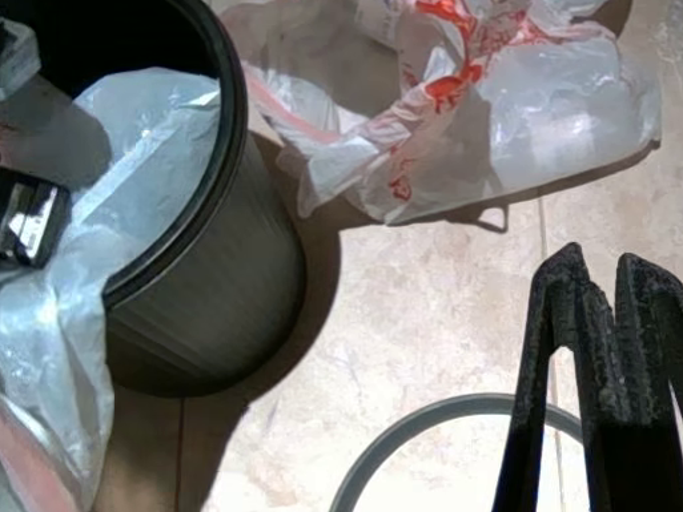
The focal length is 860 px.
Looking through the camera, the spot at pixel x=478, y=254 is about 29.1 in away.
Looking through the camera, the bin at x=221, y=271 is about 22.3 in away.
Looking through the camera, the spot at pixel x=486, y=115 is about 26.7 in away.
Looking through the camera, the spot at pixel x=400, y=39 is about 22.6 in away.
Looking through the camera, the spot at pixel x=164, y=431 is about 29.0 in away.
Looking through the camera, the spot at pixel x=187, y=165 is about 21.3 in away.
